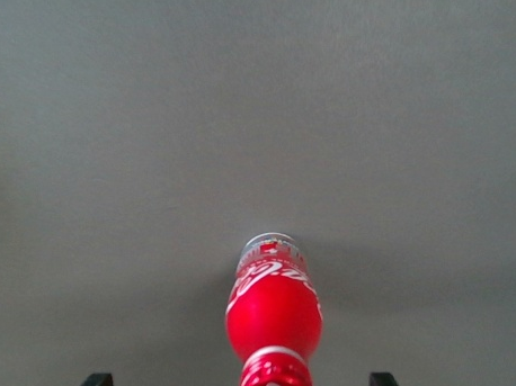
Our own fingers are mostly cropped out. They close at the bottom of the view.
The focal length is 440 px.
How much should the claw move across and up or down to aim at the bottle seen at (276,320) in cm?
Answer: Right by 1.5 cm, up by 1.1 cm.
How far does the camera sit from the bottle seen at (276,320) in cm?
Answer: 18.8 cm.
